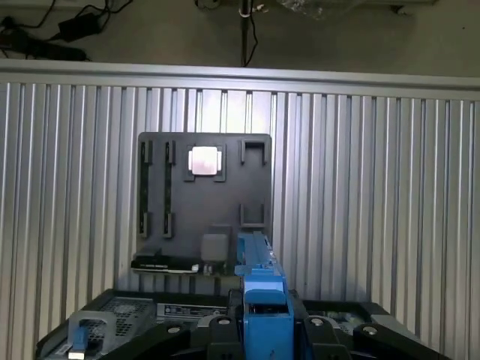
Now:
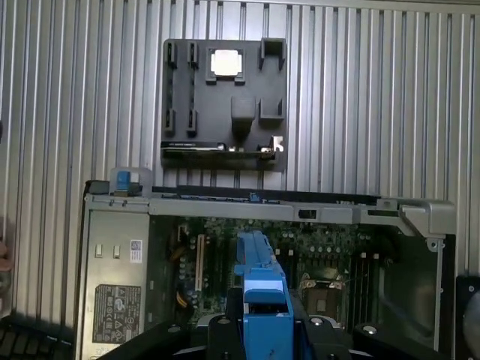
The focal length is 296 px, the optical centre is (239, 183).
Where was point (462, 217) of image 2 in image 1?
[461, 321]
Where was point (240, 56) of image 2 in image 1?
[220, 153]
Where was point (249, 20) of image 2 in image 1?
[230, 107]
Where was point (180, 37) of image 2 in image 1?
[156, 127]
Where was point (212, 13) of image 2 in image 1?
[191, 100]
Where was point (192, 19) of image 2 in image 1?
[169, 106]
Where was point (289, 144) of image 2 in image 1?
[274, 245]
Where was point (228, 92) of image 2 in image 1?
[207, 191]
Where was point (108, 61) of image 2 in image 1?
[79, 156]
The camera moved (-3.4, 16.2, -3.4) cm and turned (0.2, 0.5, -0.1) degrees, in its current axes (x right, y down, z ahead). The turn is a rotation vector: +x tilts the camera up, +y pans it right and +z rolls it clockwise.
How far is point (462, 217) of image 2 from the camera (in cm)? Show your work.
Match in image 1: (461, 321)
Lens distortion: small
Without the rotation = (461, 321) rotated by (-0.2, -0.5, 0.1) degrees = (457, 322)
Parallax in y = 322 - 217 = 105 px
Pixels from centre = 322 - 183 = 139 px
Depth = (focal length * move down - pixels from centre * move ahead) / parallax = (296 * 16.2 - 139 * (-3.4)) / 105 = (4795.2 - (-472.6)) / 105 = 5267.8 / 105 = 50.2 cm
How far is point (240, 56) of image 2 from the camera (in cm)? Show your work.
Match in image 1: (220, 153)
Lens distortion: small
Without the rotation = (220, 153) rotated by (-0.2, -0.5, 0.1) degrees = (217, 154)
Parallax in y = 154 - 56 = 98 px
Pixels from centre = 154 - 183 = -29 px
Depth = (focal length * move down - pixels from centre * move ahead) / parallax = (296 * 16.2 - (-29) * (-3.4)) / 98 = (4795.2 - 98.6) / 98 = 4696.6 / 98 = 47.9 cm
